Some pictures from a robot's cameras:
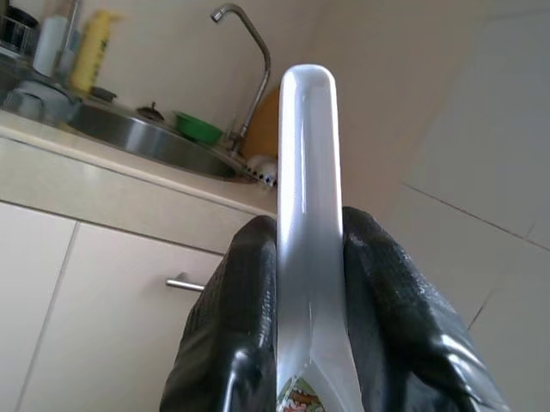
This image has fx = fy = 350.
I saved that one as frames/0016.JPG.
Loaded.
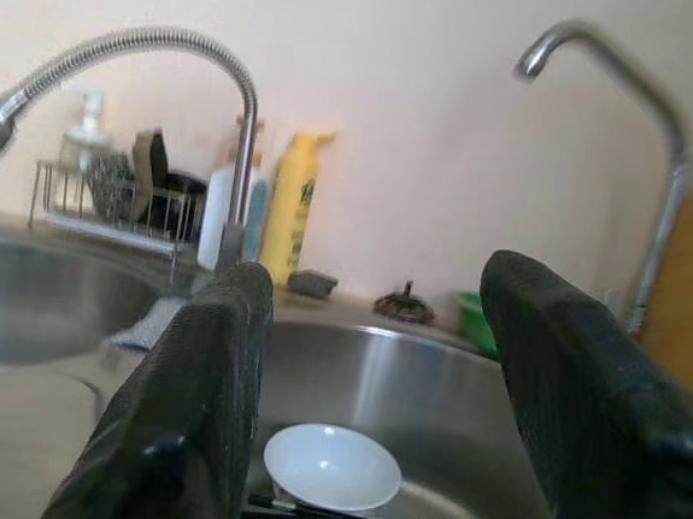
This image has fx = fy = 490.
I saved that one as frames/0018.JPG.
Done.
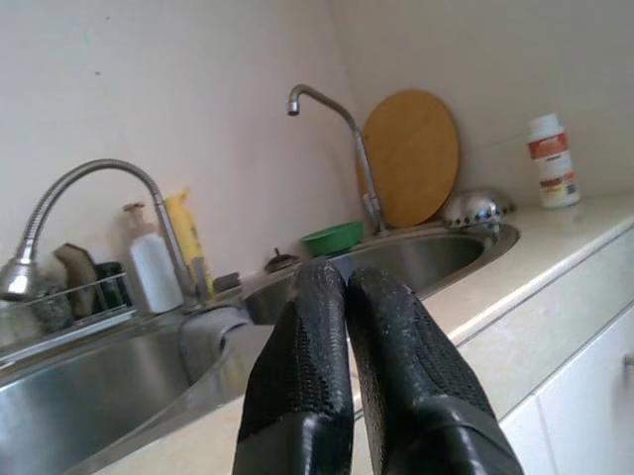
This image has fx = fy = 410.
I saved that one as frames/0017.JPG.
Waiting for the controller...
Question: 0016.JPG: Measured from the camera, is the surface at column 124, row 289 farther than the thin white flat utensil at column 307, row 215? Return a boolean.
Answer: true

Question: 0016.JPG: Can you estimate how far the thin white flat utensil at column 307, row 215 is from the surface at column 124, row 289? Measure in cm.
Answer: 48.8

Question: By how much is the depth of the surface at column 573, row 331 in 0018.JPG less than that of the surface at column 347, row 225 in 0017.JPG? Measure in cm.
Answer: 86.3

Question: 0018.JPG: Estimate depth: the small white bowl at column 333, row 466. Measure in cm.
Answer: 49.3

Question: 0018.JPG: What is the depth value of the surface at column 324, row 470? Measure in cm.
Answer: 48.6

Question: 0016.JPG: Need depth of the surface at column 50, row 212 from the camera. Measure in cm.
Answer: 43.4

